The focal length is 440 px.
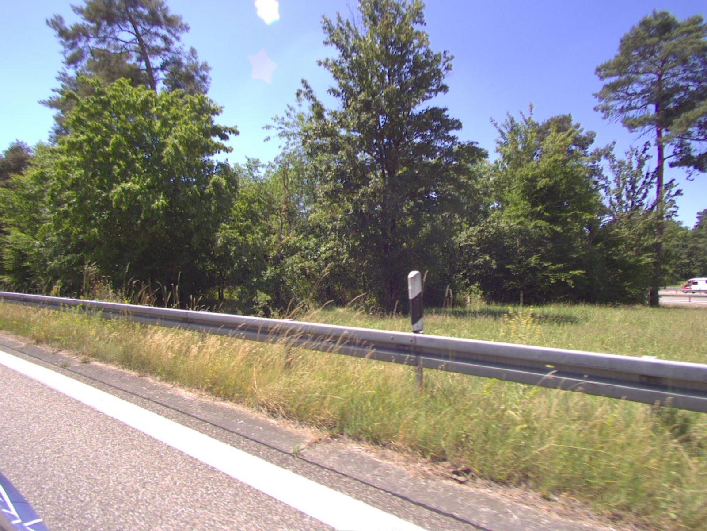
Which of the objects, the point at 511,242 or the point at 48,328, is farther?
the point at 511,242

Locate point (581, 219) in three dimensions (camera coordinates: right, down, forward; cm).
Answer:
(1030, -203, 2005)

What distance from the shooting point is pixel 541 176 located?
21.0m

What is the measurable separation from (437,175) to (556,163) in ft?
26.6

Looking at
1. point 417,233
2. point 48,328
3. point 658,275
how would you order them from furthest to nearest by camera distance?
point 658,275, point 417,233, point 48,328

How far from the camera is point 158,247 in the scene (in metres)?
12.9

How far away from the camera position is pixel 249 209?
14761 millimetres

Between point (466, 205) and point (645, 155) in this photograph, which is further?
point (645, 155)

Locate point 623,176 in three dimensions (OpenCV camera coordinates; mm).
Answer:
(17153, -5500, 28282)

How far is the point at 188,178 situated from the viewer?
48.3 ft

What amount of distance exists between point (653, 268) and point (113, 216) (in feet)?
78.7

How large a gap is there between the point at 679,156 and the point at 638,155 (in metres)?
2.16

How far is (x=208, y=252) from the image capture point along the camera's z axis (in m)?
14.3

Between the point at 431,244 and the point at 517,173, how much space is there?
9.68 m

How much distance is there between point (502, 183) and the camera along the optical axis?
2512 cm

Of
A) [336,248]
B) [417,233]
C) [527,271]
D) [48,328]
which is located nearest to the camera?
[48,328]

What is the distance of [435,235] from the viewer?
14.9m

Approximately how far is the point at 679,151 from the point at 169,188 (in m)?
28.3

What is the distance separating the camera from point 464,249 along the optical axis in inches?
850

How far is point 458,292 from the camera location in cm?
1930

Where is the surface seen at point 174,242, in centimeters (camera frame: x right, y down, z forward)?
(-531, -66, 1300)

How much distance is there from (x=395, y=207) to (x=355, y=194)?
2.08m

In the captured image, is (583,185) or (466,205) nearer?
(466,205)
